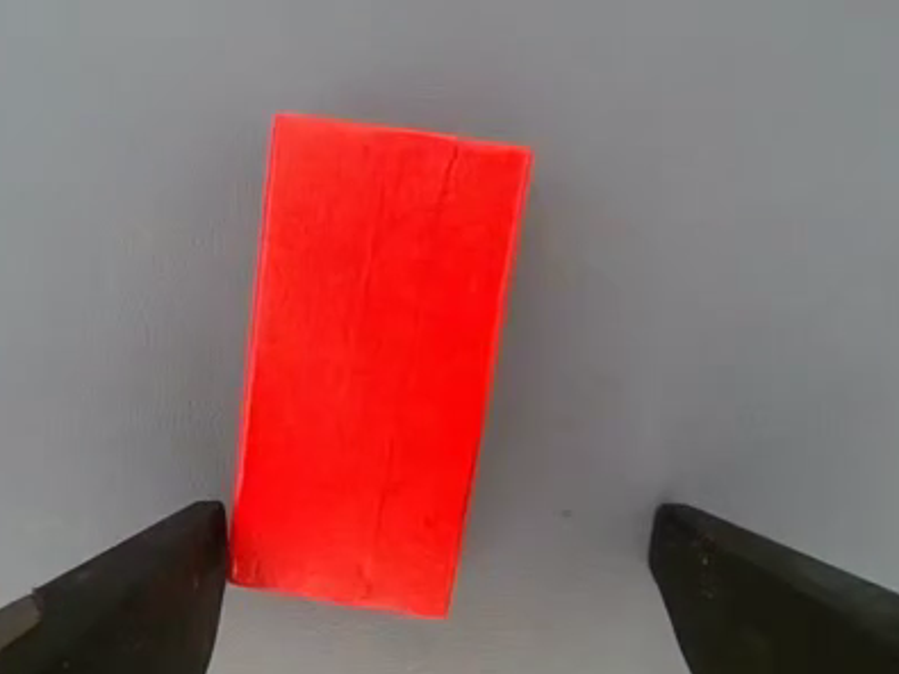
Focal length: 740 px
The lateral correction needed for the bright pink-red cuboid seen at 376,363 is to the left.
